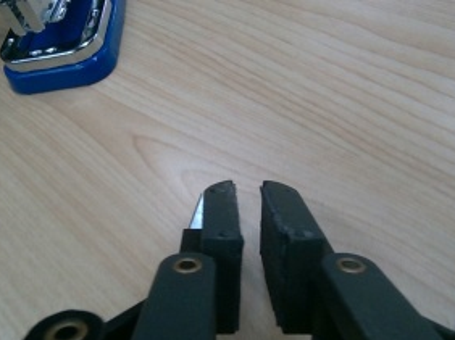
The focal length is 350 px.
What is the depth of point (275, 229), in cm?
8.0
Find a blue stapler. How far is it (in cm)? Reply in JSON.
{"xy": [60, 44], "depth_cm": 16.8}
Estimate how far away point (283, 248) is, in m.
0.074
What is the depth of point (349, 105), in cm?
14.3
